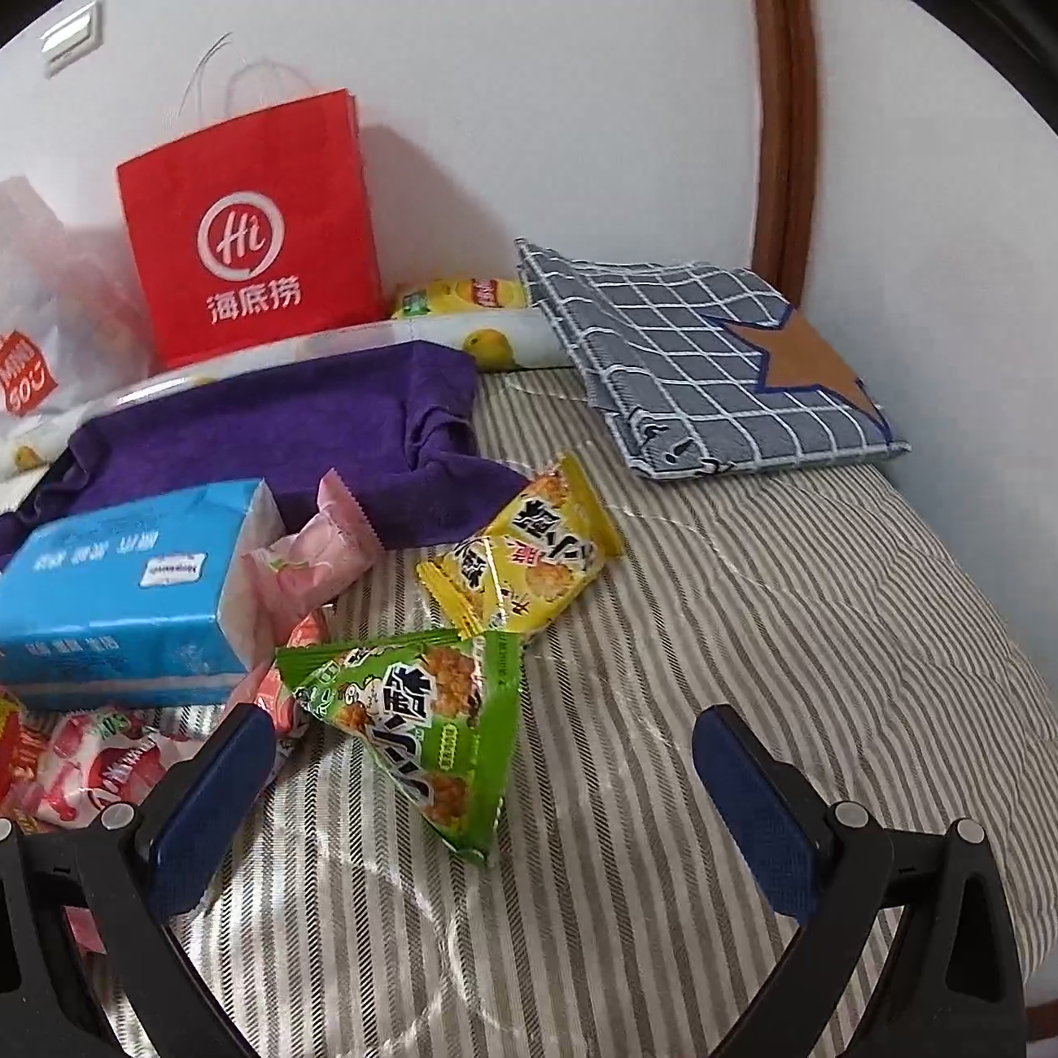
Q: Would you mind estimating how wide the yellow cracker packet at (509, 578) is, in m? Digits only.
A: 0.045
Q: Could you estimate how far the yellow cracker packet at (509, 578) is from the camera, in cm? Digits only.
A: 19.3
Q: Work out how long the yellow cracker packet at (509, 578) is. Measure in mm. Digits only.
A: 79
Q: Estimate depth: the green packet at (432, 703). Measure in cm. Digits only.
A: 13.1
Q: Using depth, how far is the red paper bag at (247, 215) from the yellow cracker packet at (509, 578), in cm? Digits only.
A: 39.6
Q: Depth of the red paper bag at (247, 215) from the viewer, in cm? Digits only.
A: 31.9
